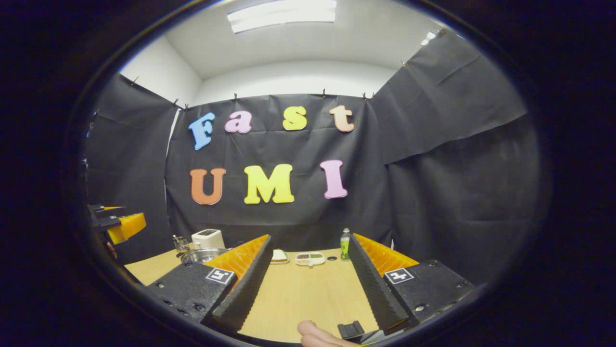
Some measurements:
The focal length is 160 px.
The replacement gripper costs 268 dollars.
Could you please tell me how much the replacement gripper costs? The replacement gripper costs 268 dollars.
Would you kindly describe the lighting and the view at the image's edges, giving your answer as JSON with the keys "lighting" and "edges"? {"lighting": "bright indoor light from a ceiling fixture", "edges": "dark, with a rounded fisheye border"}
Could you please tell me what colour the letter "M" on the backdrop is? The letter "M" is yellow.
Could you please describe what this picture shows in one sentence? A wide-angle view from a gripper shows its two dark jaws with orange parts reaching over a light wooden table, with black cloth behind it bearing colourful letters that spell "Fast UMI".
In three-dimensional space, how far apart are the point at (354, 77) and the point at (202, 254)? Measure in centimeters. It's about 259.9 cm.
